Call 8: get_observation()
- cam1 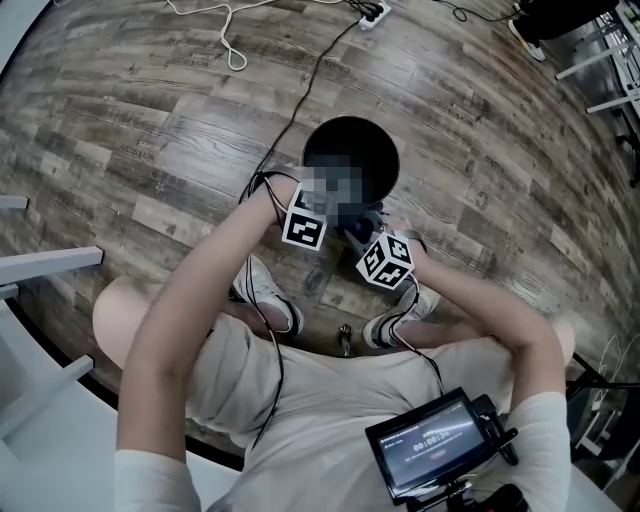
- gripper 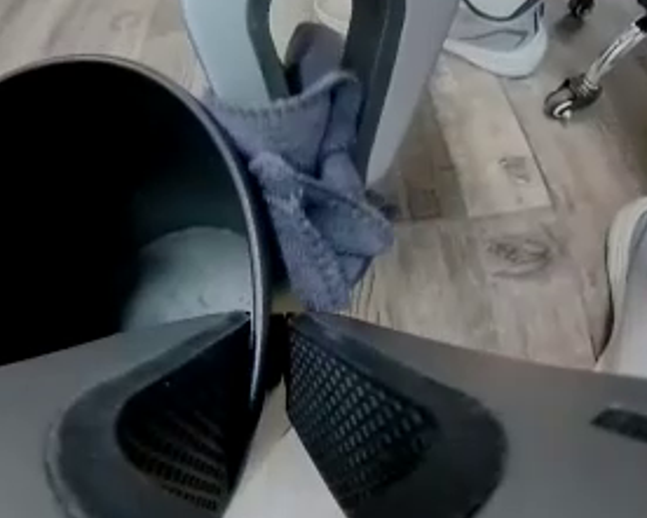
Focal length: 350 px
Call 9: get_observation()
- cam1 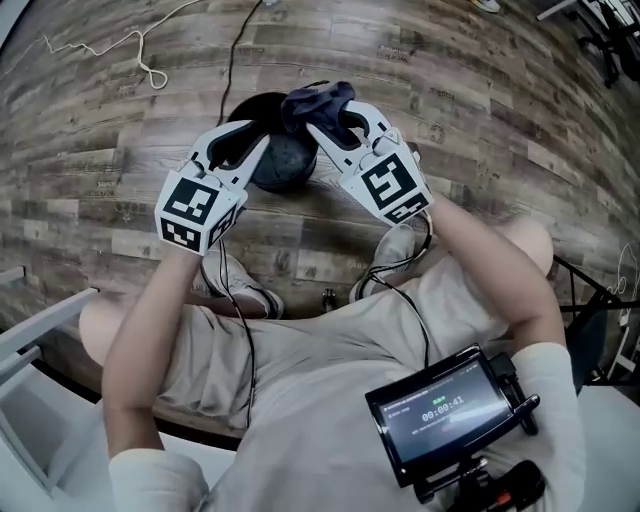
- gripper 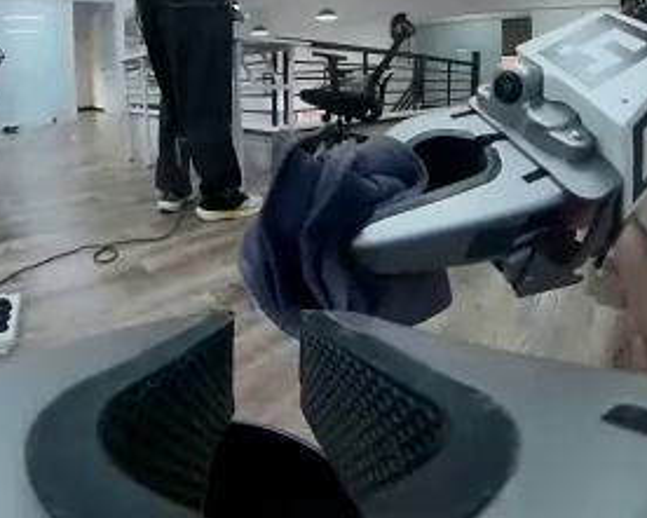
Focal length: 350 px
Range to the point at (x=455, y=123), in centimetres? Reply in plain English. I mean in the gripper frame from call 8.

The estimated depth of the point at (x=455, y=123) from the camera is 38.4 cm.

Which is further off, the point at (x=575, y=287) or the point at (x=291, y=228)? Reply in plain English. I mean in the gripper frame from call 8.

Between the point at (x=575, y=287) and the point at (x=291, y=228), the object deeper in the scene is the point at (x=575, y=287).

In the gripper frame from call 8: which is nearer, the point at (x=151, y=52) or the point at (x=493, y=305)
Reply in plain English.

Of the point at (x=151, y=52) and the point at (x=493, y=305), the shallower in depth is the point at (x=493, y=305).

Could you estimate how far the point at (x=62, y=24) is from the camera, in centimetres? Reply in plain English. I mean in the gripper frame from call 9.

The camera depth at the point at (x=62, y=24) is 326.5 cm.

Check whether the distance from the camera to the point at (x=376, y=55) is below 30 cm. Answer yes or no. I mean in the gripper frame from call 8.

yes

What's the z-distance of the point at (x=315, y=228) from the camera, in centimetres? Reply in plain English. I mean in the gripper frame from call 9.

The estimated depth of the point at (x=315, y=228) from the camera is 14.5 cm.

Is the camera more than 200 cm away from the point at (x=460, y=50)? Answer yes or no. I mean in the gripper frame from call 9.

yes

